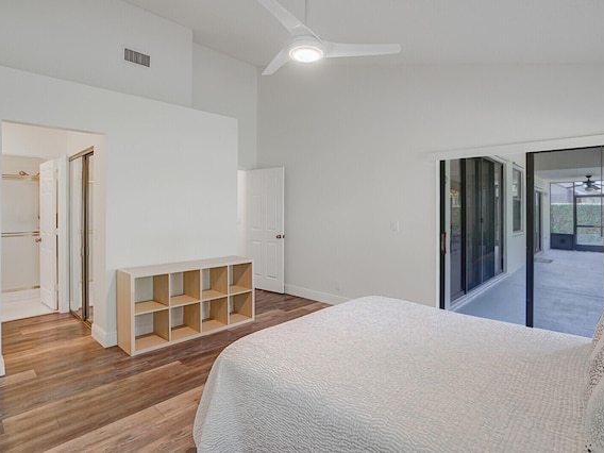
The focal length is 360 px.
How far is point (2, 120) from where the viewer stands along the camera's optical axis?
112 inches

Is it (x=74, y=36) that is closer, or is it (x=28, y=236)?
(x=74, y=36)

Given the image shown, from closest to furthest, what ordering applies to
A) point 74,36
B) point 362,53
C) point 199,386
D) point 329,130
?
point 362,53, point 199,386, point 74,36, point 329,130

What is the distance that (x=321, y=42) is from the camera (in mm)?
2075

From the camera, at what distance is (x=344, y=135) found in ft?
15.7

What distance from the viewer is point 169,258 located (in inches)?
153

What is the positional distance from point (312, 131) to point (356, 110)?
0.78 metres

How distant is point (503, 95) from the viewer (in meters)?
3.45

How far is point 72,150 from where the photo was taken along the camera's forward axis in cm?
430

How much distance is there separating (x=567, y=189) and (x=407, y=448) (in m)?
3.28

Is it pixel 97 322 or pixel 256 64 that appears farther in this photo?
pixel 256 64

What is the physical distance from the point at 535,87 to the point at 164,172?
146 inches

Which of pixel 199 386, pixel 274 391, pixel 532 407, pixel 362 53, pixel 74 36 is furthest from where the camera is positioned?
pixel 74 36

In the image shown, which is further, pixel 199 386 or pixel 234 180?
pixel 234 180

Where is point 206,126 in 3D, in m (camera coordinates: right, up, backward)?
(-1.11, 1.17, -4.15)

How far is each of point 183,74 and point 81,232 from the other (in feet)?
7.53

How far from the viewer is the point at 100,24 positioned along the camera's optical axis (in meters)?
3.76

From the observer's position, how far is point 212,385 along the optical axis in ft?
5.58

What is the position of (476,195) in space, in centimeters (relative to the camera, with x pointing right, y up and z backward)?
(195, 35, -395)

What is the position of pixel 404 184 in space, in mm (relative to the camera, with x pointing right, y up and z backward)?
(1212, 497, -4204)

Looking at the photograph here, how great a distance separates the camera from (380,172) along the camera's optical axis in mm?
4420

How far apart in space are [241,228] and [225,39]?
290 centimetres

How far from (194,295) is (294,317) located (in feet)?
4.13
